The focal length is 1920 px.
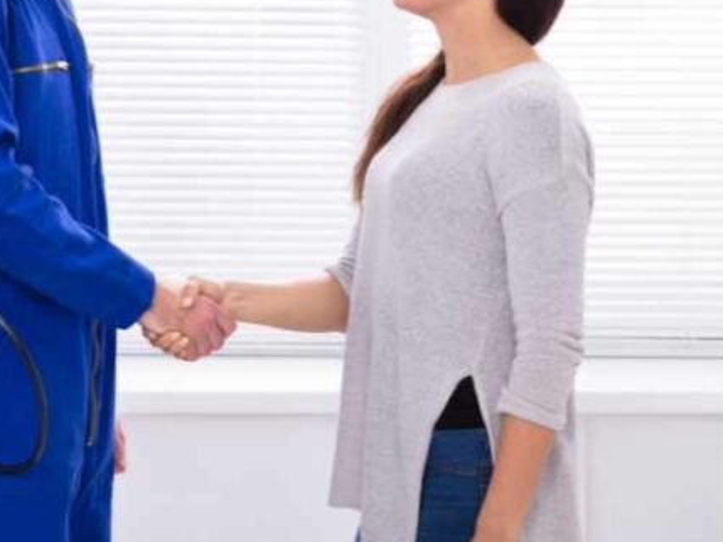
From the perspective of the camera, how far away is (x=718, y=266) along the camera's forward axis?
11.4ft

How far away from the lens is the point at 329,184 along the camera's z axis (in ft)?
11.3

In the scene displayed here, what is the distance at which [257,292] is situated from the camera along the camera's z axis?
8.71 feet

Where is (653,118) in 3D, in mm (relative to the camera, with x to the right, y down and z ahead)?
(521, -273, 3438)

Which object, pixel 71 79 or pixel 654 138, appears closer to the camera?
pixel 71 79

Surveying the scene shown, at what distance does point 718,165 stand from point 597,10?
35 centimetres

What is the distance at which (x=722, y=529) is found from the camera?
3.26m

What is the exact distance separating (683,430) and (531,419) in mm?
1178

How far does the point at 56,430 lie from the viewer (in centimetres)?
222

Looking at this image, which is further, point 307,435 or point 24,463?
point 307,435

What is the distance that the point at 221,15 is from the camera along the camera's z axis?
3.40m

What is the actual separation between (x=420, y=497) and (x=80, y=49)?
2.33ft

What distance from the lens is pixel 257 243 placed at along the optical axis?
344 cm

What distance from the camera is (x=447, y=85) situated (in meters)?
2.31

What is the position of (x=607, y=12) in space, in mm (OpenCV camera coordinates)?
(439, -462, 3421)

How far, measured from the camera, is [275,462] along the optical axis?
3213 millimetres

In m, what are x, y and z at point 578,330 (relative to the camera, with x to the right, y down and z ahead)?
(0.24, 0.07, 2.15)

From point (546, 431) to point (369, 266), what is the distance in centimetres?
31

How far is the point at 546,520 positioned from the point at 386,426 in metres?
0.21

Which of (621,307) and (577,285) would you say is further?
(621,307)

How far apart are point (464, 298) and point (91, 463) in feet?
1.80
